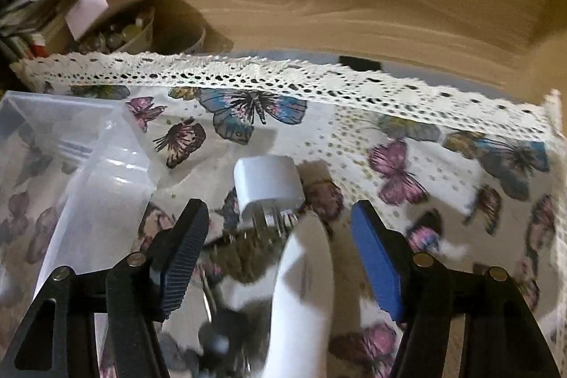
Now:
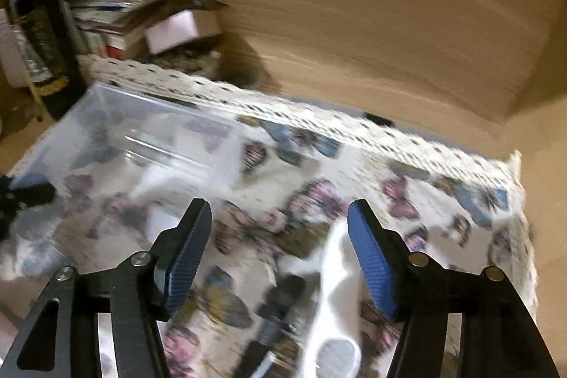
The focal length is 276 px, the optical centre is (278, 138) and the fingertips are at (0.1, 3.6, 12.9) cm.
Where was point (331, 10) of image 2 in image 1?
out of view
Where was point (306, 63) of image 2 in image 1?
[254, 7]
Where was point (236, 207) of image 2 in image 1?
[163, 212]
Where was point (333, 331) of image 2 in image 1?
out of view
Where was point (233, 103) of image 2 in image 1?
[163, 74]
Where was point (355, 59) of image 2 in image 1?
out of view
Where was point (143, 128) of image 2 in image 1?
[69, 128]
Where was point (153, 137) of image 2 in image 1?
[77, 137]
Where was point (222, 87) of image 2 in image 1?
[144, 58]
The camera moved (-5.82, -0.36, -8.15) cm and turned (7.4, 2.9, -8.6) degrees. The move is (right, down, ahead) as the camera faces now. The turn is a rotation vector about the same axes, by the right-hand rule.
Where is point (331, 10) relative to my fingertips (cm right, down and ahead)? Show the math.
Match in image 1: out of view, so can't triangulate
Depth ≈ 30.0 cm
Right of the camera ≈ 6.4 cm
Down from the camera ≈ -15.3 cm
Offset = (right, down, depth) − fingertips = (6.4, -15.3, 30.0) − (0.1, 3.6, 12.9) = (6.3, -18.9, 17.1) cm
Would closing now pinch that exact spot? no
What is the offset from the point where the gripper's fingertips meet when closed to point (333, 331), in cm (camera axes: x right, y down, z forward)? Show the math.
Match in image 1: out of view, so can't triangulate
Depth ≈ 15.0 cm
Right of the camera ≈ 3.7 cm
Down from the camera ≈ 13.0 cm
Offset = (right, down, depth) − fingertips = (3.7, 13.0, 15.0) − (0.1, 3.6, 12.9) = (3.6, 9.4, 2.1) cm
Would closing now pinch that exact spot? no
